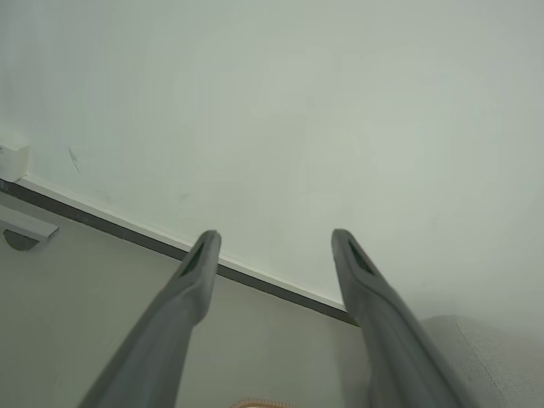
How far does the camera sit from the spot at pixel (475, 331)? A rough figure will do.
I'd estimate 22 in.
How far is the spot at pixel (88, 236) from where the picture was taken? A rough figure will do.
I'd estimate 27 in.
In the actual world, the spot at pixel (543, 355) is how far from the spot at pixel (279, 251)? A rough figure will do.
roughly 25 in
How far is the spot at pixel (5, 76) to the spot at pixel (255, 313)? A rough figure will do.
Just about 31 in.
